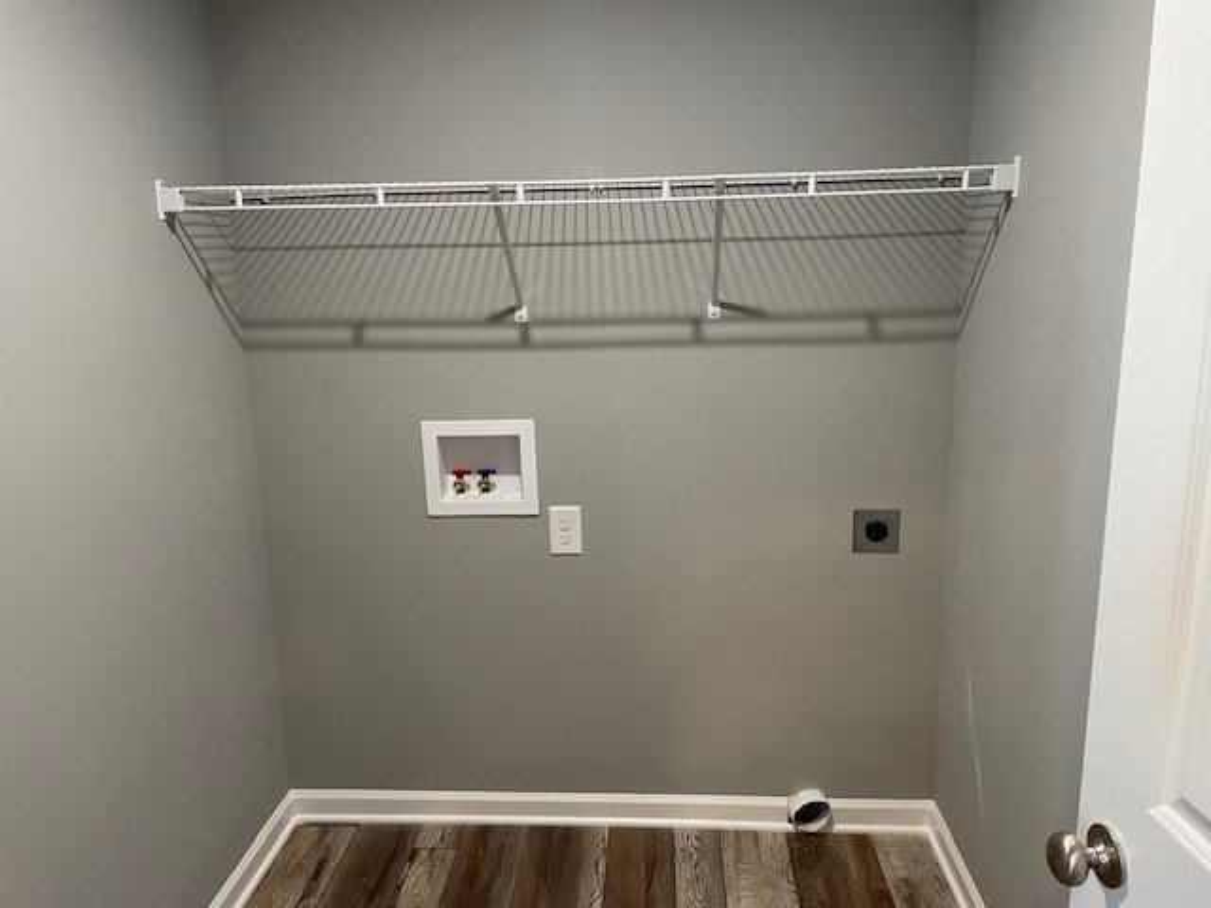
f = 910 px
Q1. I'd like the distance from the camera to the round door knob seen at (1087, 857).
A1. 0.94 m.

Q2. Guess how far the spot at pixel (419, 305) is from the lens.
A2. 1.76 m.

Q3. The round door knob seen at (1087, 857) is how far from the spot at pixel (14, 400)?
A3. 1.45 m.

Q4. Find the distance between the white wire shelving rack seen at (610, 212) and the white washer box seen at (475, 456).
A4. 0.56 m.

